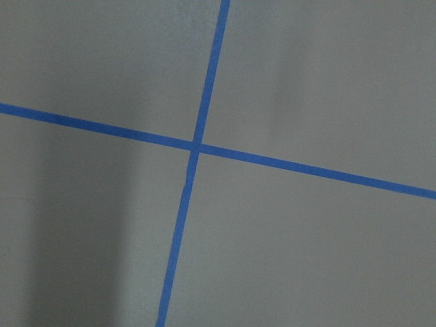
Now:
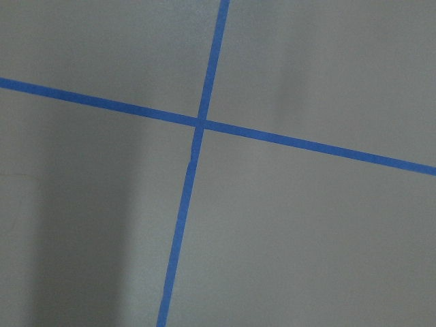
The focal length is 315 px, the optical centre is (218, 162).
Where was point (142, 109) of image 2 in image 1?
[138, 133]
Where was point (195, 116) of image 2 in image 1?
[191, 140]
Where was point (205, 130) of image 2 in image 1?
[200, 154]
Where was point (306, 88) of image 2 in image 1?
[299, 112]
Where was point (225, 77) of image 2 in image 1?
[220, 101]
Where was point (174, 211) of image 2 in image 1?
[169, 233]
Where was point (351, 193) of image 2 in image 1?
[342, 214]
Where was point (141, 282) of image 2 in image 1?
[136, 303]
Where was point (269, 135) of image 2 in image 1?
[263, 158]
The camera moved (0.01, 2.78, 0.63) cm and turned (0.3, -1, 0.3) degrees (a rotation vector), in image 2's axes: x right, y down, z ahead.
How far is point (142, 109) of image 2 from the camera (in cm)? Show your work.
In image 1: (138, 133)
Lens distortion: small
Without the rotation = (138, 133) rotated by (-0.3, 1, -0.3) degrees = (144, 135)
Parallax in y = 135 - 109 = 26 px
Pixels from centre = 135 - 162 = -27 px
Depth = (focal length × move down - pixels from centre × move ahead) / parallax = (315 × 2.78 - (-27) × 0.63) / 26 = (875.7 - (-17.01)) / 26 = 892.71 / 26 = 34.3 cm
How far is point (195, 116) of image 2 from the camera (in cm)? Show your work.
In image 1: (191, 140)
Lens distortion: small
Without the rotation = (191, 140) rotated by (-0.3, 1, -0.3) degrees = (196, 142)
Parallax in y = 142 - 116 = 26 px
Pixels from centre = 142 - 162 = -20 px
Depth = (focal length × move down - pixels from centre × move ahead) / parallax = (315 × 2.78 - (-20) × 0.63) / 26 = (875.7 - (-12.6)) / 26 = 888.3 / 26 = 34.2 cm
